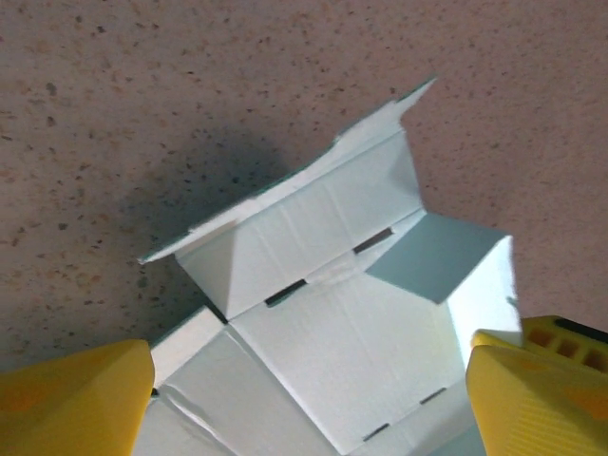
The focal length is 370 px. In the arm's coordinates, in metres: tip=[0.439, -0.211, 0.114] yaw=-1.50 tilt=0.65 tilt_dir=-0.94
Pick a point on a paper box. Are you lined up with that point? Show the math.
Paper box: at (351, 294)
Spot straight below the gripper: (219, 292)
Offset right in the image ≈ 0.061 m
Offset up in the image ≈ -0.009 m
Image right, in the arm's axes = (cos(yaw), sin(yaw)) = (cos(-1.50), sin(-1.50)) = (0.071, -0.997)
Image up, in the arm's axes = (-sin(yaw), cos(yaw)) = (0.997, 0.071)
Move = offset right × image right + offset up × image up = 0.061 × (0.071, -0.997) + (-0.009) × (0.997, 0.071) = (-0.005, -0.061) m
New position = tip + move = (0.439, -0.211) + (-0.005, -0.061) = (0.434, -0.272) m
Distance to move = √((-0.005)² + (-0.061)²) = 0.061 m
Lined up (within 0.02 m)? 0.061 ≥ 0.02, so no
